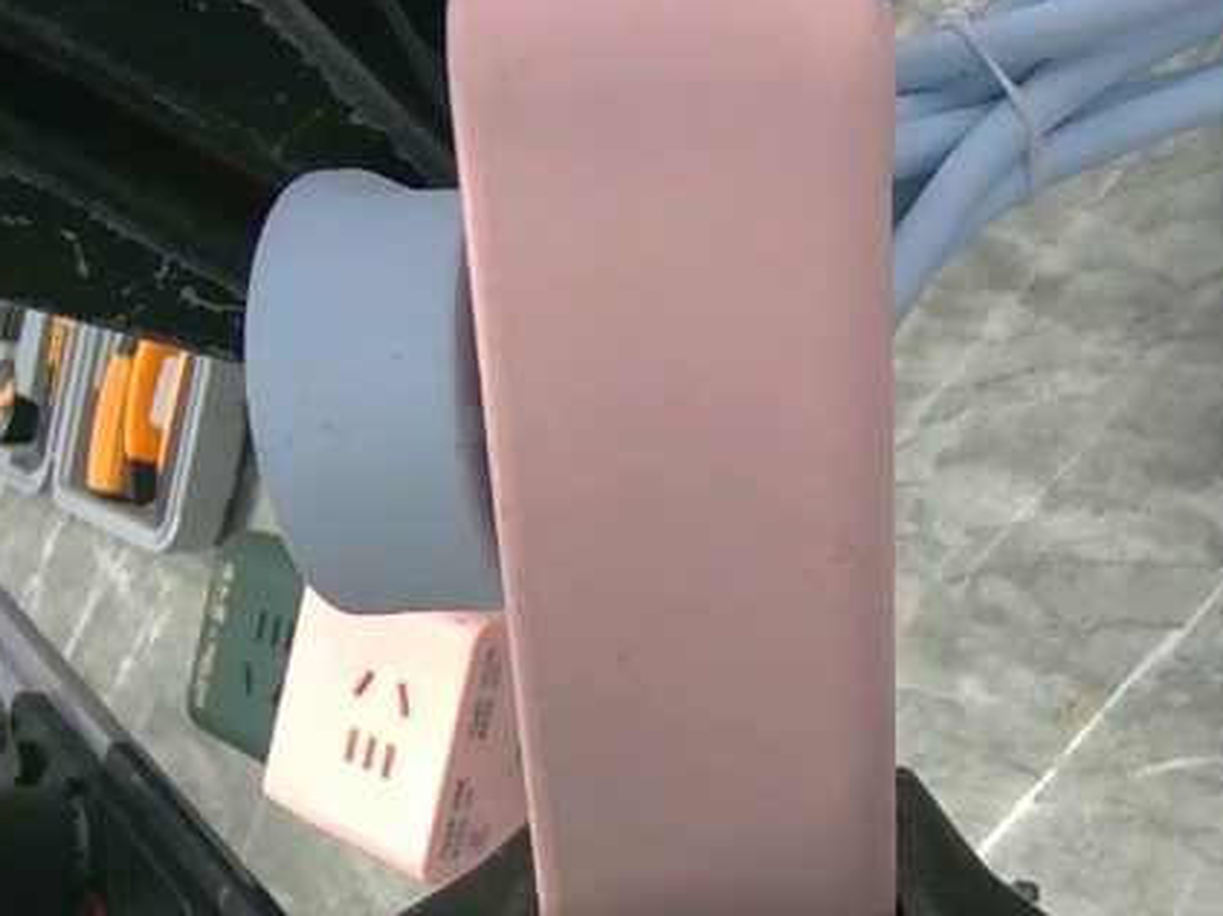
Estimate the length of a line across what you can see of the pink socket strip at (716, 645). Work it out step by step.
Real size ≈ 2.7 cm
Edge pixels: (513, 646), (890, 645)
Size in pixels = √((890 − 513)² + (646 − 645)²) = 377 px
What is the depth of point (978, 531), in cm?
25.8
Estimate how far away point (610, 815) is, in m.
0.091
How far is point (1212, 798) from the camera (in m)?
0.222
